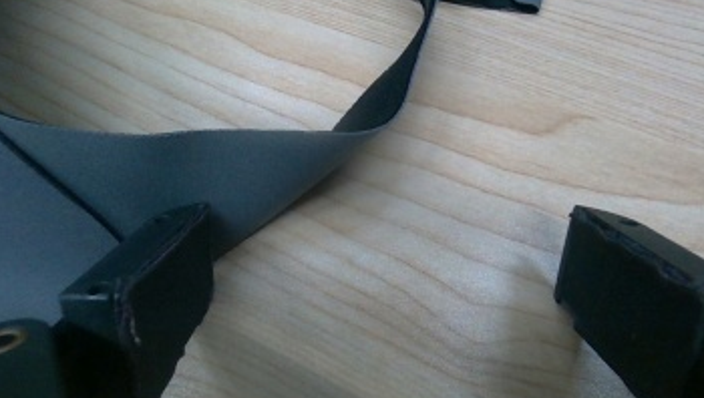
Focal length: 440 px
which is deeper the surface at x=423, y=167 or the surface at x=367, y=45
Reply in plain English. My answer is the surface at x=367, y=45.
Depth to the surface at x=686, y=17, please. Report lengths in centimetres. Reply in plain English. Its depth is about 15.1 cm.
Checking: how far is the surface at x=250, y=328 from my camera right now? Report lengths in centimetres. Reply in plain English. The camera is 10.0 cm from the surface at x=250, y=328.
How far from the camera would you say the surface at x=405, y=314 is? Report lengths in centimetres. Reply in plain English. The depth is 10.2 cm.
